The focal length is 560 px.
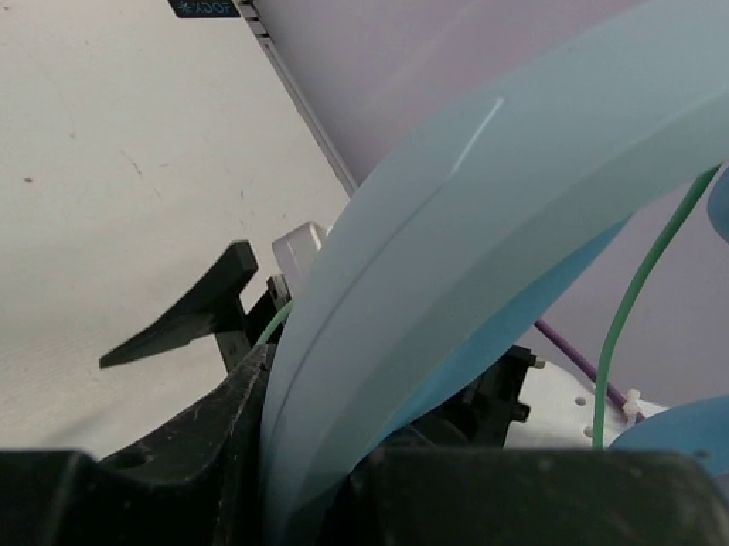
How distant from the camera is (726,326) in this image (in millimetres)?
626

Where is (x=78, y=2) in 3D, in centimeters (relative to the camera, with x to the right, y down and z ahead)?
(-33.1, -31.4, 62.9)

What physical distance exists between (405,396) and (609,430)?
317 millimetres

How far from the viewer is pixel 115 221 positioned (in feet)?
1.807

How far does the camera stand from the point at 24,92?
542mm

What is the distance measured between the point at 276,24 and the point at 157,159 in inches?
14.41

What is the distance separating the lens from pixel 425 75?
0.740 metres

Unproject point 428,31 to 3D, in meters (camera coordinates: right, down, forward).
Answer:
(0.079, -0.303, 0.718)

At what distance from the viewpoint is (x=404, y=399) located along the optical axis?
2.66 inches

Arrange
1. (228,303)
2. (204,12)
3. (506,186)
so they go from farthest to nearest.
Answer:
1. (204,12)
2. (228,303)
3. (506,186)

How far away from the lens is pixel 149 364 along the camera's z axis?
51.5 centimetres

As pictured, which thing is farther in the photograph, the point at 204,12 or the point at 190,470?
the point at 204,12

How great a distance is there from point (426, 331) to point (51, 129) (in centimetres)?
60.1

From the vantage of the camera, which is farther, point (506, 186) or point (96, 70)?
point (96, 70)

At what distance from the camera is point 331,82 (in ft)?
2.717

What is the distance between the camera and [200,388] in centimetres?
53.7

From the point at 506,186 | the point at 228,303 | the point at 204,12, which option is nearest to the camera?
the point at 506,186

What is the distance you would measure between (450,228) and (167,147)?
62.6 cm

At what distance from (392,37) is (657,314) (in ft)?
1.568

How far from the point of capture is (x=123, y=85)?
62.1 centimetres

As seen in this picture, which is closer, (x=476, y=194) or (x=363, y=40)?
(x=476, y=194)

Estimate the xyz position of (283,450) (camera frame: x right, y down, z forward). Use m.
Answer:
(-0.012, 0.025, 0.078)

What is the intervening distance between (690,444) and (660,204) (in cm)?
53.1
